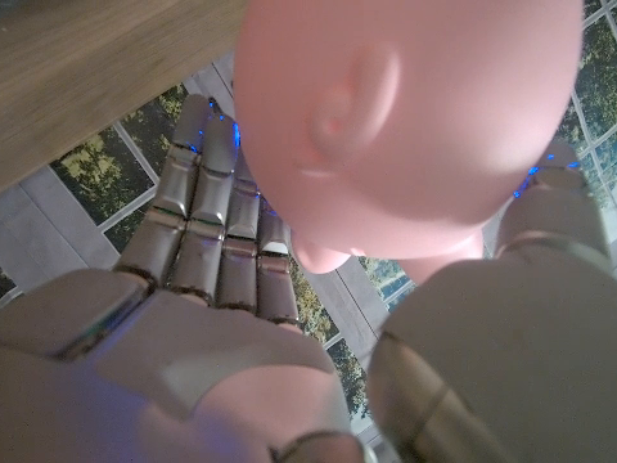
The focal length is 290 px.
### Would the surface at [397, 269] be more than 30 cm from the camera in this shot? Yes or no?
yes

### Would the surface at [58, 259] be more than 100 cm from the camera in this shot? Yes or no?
no

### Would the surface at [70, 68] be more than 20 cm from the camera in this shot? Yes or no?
yes

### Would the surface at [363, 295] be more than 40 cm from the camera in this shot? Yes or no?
yes

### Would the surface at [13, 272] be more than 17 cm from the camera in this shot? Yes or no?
yes

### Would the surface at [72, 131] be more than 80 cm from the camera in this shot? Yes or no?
no

